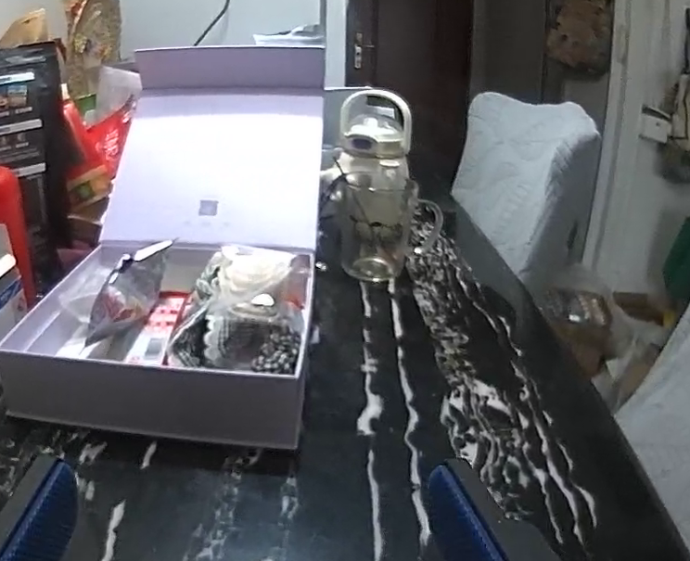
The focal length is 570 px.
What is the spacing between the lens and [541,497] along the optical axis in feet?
1.14

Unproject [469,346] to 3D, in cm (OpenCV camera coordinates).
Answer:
(11.9, 6.1, 53.0)

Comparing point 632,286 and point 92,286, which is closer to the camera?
point 92,286

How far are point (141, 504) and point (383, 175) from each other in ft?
1.68

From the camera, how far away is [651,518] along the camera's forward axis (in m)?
0.33

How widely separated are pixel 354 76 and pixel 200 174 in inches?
143.03

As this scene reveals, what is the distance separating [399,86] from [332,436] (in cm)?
393.7

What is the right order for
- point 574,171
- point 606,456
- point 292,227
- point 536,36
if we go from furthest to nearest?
point 536,36 > point 574,171 > point 292,227 > point 606,456

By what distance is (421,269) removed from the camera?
2.286 feet

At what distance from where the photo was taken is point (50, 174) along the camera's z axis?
55.7 cm

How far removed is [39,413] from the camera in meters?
0.37

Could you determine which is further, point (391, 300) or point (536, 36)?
point (536, 36)

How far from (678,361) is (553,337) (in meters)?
0.22

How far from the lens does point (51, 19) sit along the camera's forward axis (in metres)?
0.94

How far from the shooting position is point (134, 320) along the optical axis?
45.6cm

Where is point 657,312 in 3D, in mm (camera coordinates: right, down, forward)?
(1309, 116, 2124)

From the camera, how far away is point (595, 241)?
2137 mm
